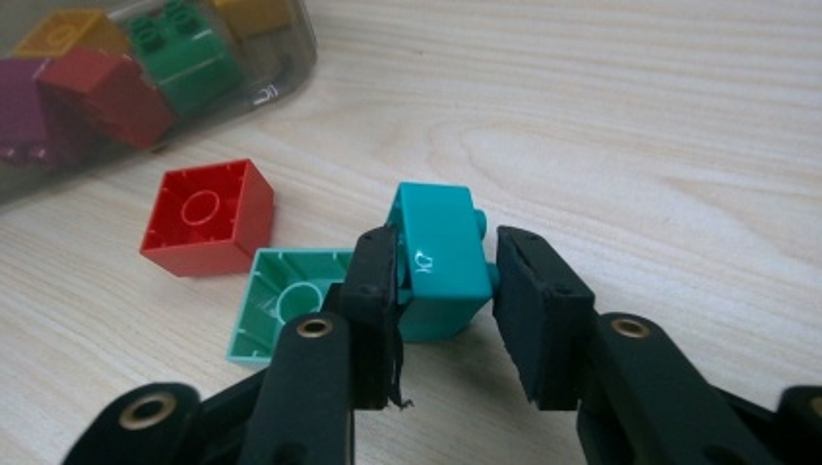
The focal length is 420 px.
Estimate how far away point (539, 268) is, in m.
0.079
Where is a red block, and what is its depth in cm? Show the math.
Position in the image: (212, 216)
Opposite edges: (207, 167), (207, 274)
Size in the image = 274 - 167 = 107 px
Physical size ≈ 3.6 cm
Distance from the camera = focal length * physical size / size in the image = 420 * 3.6 / 107 = 14.1 cm
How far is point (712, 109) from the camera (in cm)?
14.6
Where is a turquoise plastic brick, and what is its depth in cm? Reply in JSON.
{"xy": [446, 278], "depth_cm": 8.8}
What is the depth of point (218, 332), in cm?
13.5
